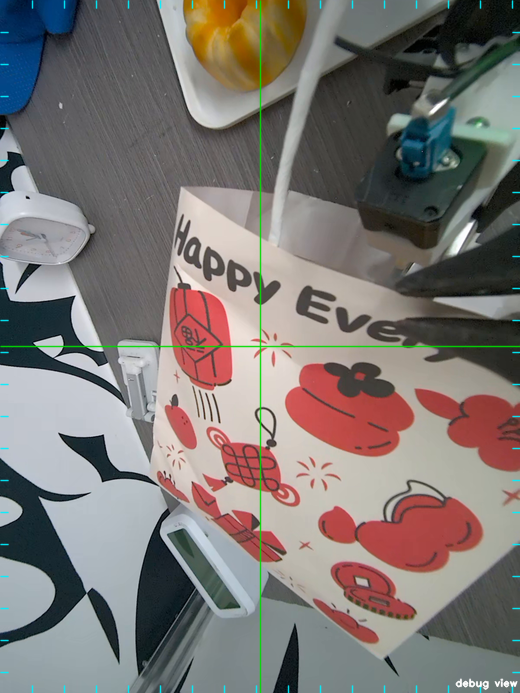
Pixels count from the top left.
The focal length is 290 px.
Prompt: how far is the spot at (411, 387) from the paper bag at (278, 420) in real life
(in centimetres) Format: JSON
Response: {"result_cm": 6.7}

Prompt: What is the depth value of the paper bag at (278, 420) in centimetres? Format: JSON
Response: {"result_cm": 16.2}

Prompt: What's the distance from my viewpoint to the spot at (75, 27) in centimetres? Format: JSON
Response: {"result_cm": 28.5}

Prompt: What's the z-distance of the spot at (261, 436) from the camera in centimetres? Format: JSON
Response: {"result_cm": 17.4}

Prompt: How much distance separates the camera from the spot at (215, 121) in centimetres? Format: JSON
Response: {"result_cm": 25.0}

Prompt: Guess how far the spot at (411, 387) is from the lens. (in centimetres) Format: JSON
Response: {"result_cm": 11.8}

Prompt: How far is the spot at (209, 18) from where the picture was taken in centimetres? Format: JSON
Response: {"result_cm": 19.3}

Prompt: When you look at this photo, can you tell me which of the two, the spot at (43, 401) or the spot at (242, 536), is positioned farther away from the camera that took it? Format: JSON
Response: {"result": "spot at (43, 401)"}

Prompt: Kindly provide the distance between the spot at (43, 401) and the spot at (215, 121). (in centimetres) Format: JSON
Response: {"result_cm": 40.2}

